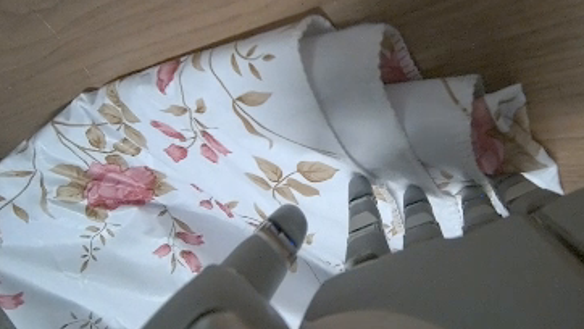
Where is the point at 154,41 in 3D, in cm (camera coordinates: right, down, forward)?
(-7.8, -6.8, 23.0)

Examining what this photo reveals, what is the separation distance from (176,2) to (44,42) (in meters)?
0.162

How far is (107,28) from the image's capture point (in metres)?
0.246

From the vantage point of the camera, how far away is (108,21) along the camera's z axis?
9.40 inches

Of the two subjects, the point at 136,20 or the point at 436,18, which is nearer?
the point at 436,18

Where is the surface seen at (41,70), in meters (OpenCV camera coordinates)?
(-0.202, -0.073, 0.343)

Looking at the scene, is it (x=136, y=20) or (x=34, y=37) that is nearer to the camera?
(x=136, y=20)

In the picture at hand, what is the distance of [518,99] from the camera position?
13.1 cm

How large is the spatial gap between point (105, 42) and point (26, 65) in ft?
0.432

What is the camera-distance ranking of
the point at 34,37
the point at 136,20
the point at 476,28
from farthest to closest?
the point at 34,37, the point at 136,20, the point at 476,28

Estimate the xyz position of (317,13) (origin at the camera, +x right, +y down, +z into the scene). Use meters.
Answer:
(0.012, -0.059, 0.150)

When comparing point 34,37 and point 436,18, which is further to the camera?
point 34,37

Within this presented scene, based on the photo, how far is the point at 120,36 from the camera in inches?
9.65

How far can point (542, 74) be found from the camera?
121 millimetres

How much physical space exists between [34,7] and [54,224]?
0.145 metres

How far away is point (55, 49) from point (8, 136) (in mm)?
347

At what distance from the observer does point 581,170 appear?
0.145 meters

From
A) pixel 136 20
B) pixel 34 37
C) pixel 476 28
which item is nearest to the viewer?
pixel 476 28

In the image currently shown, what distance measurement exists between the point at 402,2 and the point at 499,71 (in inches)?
1.84

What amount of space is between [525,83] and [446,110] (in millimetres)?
43

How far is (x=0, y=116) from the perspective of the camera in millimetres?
514

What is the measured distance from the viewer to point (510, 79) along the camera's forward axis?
13.0cm

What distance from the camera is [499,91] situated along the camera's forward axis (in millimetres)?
133
